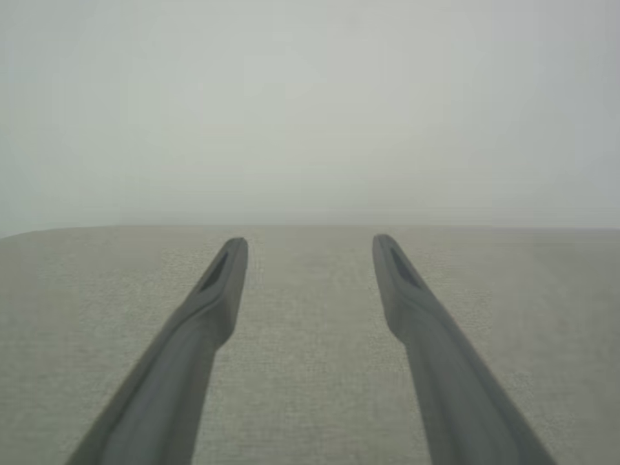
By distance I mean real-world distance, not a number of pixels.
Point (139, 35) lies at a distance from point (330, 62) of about 27.6 cm.
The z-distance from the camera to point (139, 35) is 44.6 cm.
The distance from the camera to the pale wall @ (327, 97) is 50.2 cm.
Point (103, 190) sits 57.1 cm from the camera.
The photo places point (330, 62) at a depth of 47.6 cm.
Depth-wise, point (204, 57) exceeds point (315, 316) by 18.3 cm.
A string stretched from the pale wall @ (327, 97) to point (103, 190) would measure 42.2 cm.
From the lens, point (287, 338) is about 26.2 cm away.
